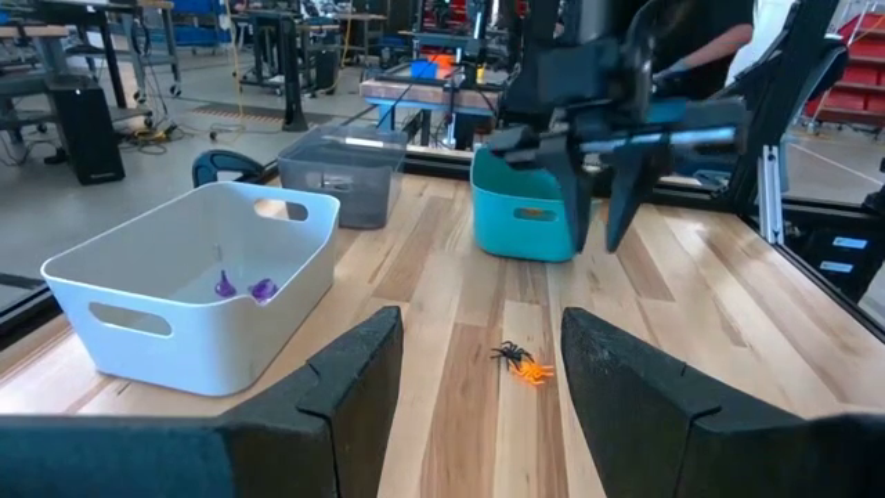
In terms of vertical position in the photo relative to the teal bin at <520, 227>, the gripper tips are further down.
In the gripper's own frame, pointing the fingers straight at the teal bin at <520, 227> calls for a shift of 2.8 in right and 3.4 in down.
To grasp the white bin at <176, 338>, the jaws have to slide left.
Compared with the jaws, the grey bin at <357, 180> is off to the left.
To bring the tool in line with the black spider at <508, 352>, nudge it right.
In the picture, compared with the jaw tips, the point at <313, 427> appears lower.
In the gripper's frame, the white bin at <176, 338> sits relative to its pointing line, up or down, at 3.5 in down.
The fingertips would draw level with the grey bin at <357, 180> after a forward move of 16.7 in.
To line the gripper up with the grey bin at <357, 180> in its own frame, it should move 4.5 in left and 1.7 in down.
